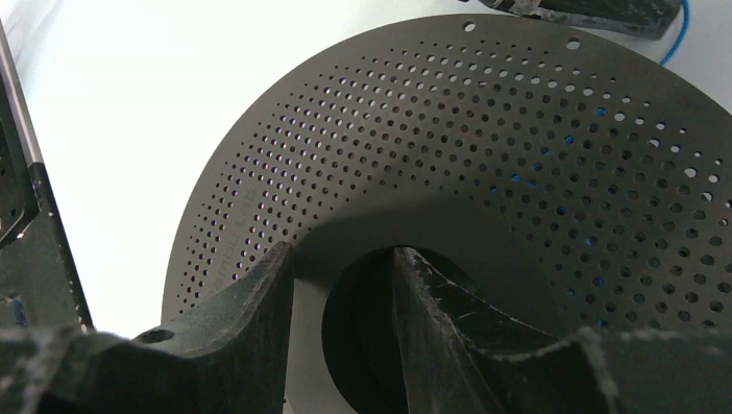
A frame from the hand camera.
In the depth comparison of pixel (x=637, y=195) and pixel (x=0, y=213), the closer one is pixel (x=637, y=195).
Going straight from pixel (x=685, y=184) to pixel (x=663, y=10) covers 3 inches.
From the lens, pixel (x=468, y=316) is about 3 inches away.
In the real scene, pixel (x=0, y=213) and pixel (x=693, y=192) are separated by 17 inches, point to point.
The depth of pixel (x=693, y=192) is 4 inches.
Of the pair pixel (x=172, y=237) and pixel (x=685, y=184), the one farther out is pixel (x=172, y=237).
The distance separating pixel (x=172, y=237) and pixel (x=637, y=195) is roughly 10 inches.
